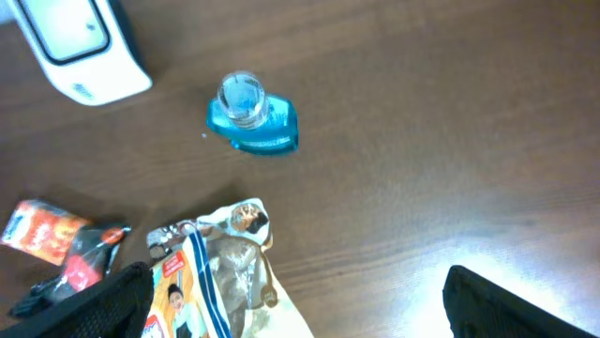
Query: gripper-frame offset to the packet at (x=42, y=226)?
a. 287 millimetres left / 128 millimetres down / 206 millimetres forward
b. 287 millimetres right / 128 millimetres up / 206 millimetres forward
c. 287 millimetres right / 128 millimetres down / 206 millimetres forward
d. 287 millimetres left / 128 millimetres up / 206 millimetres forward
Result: a
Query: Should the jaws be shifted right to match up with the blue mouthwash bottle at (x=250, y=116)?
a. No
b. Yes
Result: a
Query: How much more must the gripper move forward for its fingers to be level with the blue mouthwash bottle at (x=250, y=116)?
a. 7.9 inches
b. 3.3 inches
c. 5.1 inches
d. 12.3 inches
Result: c
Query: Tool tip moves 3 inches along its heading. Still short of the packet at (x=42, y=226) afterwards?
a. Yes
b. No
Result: a
